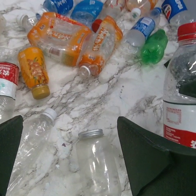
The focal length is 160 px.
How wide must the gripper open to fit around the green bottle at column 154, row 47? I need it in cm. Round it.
around 6 cm
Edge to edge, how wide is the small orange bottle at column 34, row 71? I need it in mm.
around 56 mm
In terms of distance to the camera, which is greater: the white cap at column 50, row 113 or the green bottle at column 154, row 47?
the green bottle
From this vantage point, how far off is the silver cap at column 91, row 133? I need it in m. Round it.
around 0.32 m
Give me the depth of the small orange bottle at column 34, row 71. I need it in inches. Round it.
around 14 in
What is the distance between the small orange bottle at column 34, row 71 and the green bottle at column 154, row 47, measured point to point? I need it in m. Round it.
around 0.32 m
